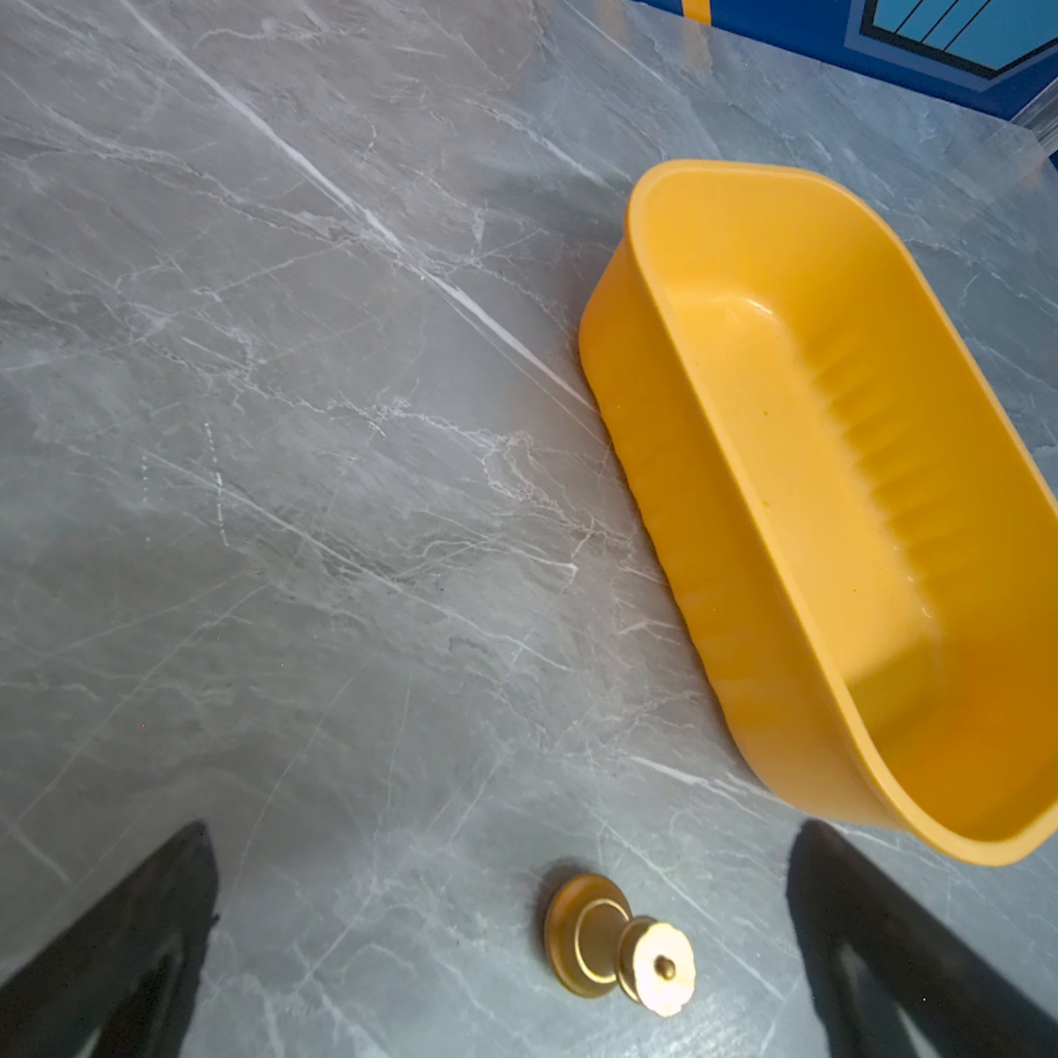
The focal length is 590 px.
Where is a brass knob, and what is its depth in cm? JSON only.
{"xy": [630, 960], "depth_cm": 14.3}
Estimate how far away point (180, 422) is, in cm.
19.3
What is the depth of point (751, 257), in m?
0.29
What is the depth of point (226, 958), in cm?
14.9
